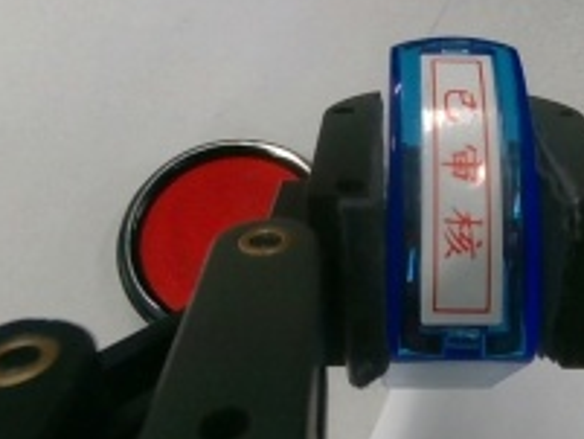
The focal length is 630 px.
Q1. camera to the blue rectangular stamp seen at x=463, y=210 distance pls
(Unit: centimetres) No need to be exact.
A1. 9

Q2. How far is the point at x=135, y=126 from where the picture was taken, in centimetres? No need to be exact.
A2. 23

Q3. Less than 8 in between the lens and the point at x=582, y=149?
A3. Yes.

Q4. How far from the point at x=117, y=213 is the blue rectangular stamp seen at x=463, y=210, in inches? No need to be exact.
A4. 6

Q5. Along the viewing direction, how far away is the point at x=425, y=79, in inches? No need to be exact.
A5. 4

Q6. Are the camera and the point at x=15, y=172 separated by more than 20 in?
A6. No.

